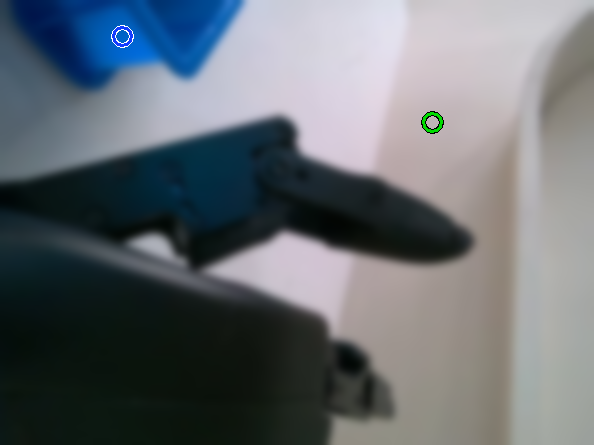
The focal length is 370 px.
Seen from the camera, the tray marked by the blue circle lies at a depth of 155 millimetres.
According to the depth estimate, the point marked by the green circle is 1141 millimetres from the camera.
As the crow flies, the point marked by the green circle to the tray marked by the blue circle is 1121 millimetres.
